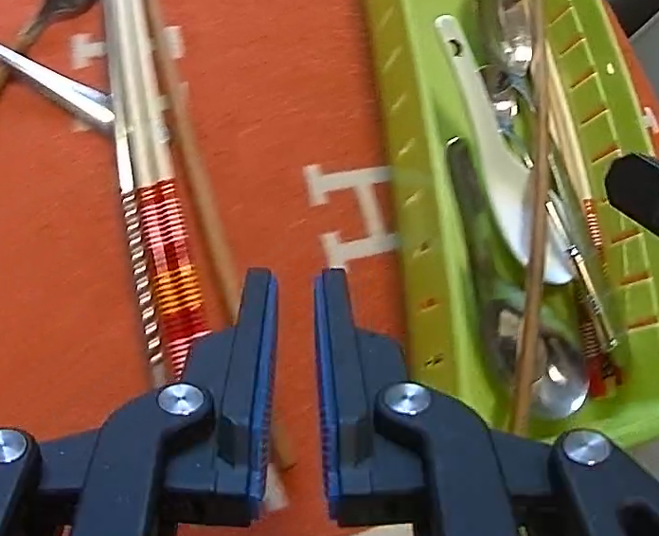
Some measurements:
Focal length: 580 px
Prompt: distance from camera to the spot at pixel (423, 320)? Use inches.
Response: Depth: 8.3in.

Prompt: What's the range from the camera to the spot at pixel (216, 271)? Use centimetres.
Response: 20.4cm from the camera.

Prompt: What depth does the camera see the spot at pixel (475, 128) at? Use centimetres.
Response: It's about 22.9cm away.

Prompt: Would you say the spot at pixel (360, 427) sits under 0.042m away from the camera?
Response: No

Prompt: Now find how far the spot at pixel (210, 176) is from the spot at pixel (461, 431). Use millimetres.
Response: roughly 160mm

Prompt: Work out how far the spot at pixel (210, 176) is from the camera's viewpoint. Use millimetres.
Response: That's 215mm.

